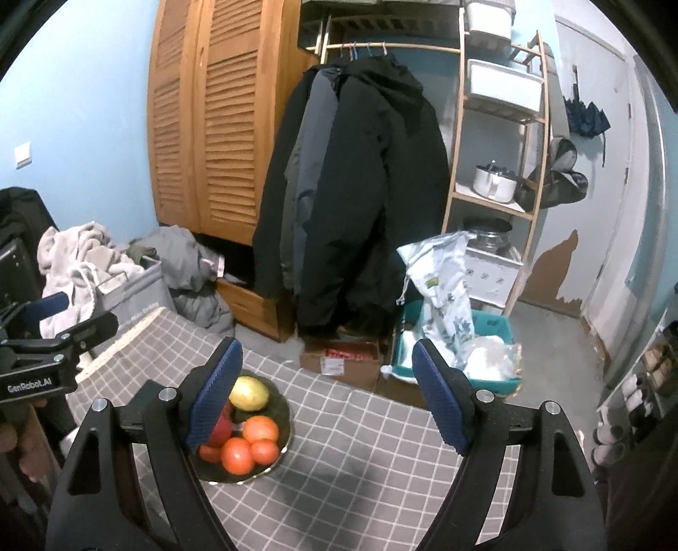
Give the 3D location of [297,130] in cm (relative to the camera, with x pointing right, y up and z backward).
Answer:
(-8.2, 38.5, -62.3)

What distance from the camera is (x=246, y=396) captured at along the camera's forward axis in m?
0.403

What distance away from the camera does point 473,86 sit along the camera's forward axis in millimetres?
494

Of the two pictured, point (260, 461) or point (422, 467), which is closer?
point (260, 461)

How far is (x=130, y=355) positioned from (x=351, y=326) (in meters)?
0.791

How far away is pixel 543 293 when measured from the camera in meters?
1.316

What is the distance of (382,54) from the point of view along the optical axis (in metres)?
0.619

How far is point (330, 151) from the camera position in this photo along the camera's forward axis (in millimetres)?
574

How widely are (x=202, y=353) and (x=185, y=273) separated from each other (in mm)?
431

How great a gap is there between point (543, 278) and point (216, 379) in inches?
74.17

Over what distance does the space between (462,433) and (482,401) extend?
0.014m

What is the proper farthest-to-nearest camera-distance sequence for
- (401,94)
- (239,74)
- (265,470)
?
(239,74), (401,94), (265,470)

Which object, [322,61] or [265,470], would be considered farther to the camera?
[322,61]

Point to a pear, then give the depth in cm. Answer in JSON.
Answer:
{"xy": [249, 394], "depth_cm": 40.5}

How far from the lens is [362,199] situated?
593mm

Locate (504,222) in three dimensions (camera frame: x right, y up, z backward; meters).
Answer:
(0.648, 0.191, -0.792)

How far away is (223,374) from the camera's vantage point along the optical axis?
0.294ft

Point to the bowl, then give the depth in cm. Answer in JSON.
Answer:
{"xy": [285, 428], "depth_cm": 37.7}

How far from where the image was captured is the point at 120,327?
1.743 feet
